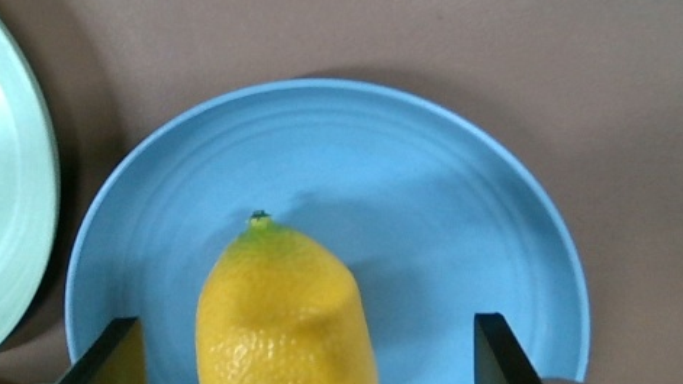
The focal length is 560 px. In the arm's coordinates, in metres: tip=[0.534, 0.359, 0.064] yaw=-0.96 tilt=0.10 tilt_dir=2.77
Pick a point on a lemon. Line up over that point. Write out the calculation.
Lemon: pixel (283, 351)
Where the gripper would land: (319, 285)
Gap right in the image ~ -0.009 m
Gap up in the image ~ -0.014 m
Image right, in the arm's axes = (cos(yaw), sin(yaw)) = (cos(-0.96), sin(-0.96)) = (0.574, -0.819)
Image up, in the arm's axes = (-sin(yaw), cos(yaw)) = (0.819, 0.574)
Move = gap right * image right + gap up * image up = -0.009 * (0.574, -0.819) + (-0.014) * (0.819, 0.574) = (-0.017, -0.001) m
New position = tip + move = (0.534, 0.359) + (-0.017, -0.001) = (0.517, 0.358) m
Length of the move = sqrt((-0.017)**2 + (-0.001)**2) = 0.017 m
Lined up to begin with (within 0.02 m)? 0.017 < 0.02, so yes
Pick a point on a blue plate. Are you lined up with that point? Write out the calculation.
Blue plate: pixel (445, 231)
Where the gripper would land: (319, 285)
Gap right in the image ~ 0.045 m
Gap up in the image ~ 0.006 m
Image right, in the arm's axes = (cos(yaw), sin(yaw)) = (cos(-0.96), sin(-0.96)) = (0.574, -0.819)
Image up, in the arm's axes = (-sin(yaw), cos(yaw)) = (0.819, 0.574)
Move = gap right * image right + gap up * image up = 0.045 * (0.574, -0.819) + 0.006 * (0.819, 0.574) = (0.031, -0.033) m
New position = tip + move = (0.534, 0.359) + (0.031, -0.033) = (0.565, 0.326) m
Length of the move = sqrt(0.031**2 + (-0.033)**2) = 0.045 m
Lined up (within 0.02 m)? 0.045 >= 0.02, so no
